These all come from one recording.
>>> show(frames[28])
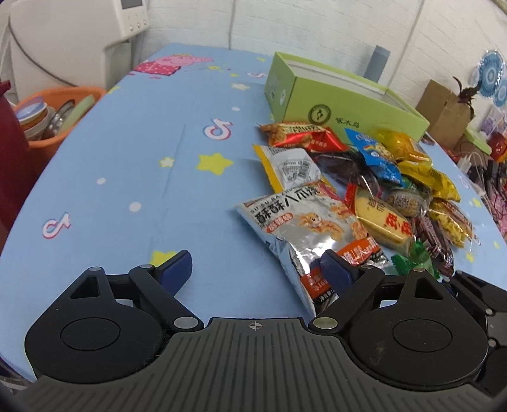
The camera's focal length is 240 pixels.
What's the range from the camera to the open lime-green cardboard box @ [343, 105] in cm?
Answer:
31.0
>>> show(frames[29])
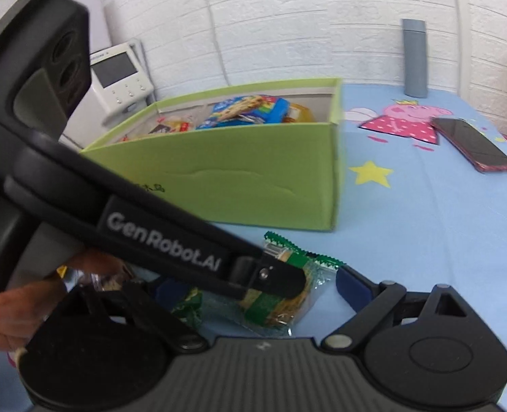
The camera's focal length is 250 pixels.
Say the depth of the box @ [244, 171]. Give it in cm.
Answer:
18.1
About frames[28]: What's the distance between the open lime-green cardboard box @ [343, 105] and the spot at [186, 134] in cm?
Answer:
22.2
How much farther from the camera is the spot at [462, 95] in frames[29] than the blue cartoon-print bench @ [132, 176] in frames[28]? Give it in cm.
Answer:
22.4
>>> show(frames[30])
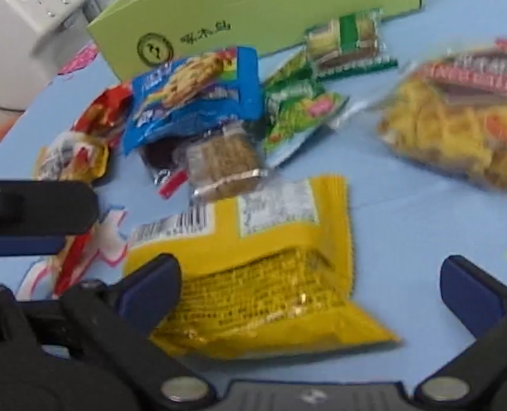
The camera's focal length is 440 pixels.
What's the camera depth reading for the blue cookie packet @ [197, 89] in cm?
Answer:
25.8
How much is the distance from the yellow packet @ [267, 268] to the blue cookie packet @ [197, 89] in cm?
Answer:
14.6
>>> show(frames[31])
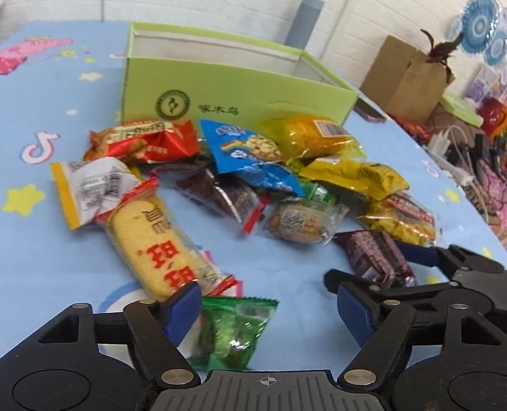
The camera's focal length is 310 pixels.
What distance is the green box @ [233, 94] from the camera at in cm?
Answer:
31.3
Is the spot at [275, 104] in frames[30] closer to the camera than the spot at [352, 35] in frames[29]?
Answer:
Yes.
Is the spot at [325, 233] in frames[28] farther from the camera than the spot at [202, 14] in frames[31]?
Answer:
No.
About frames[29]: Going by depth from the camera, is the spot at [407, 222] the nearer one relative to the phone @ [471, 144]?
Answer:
Yes.
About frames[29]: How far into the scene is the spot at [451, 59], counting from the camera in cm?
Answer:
40.2
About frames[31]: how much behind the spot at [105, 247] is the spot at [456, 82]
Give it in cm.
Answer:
91.8
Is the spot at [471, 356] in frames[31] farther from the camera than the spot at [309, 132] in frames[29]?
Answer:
No.
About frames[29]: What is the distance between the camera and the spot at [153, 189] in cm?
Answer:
23.1
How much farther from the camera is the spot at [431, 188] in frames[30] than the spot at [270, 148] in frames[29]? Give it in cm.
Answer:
2.6
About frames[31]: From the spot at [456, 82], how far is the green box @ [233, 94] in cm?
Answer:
133.0
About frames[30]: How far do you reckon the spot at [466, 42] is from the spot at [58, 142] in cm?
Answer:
31.5
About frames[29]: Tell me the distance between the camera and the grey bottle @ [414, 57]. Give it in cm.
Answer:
38.9
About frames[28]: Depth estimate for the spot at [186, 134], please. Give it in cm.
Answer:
28.2
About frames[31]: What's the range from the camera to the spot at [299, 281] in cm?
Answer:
24.0
